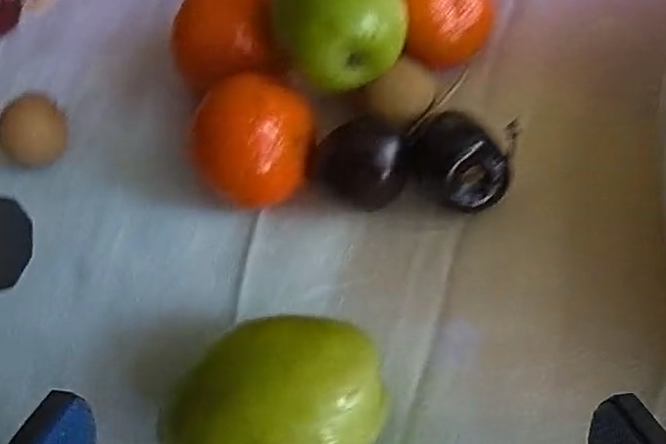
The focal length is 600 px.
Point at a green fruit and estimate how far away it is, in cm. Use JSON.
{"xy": [286, 397], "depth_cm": 12.0}
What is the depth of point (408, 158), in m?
0.158
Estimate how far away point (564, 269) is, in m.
0.153
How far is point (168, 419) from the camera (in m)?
0.129
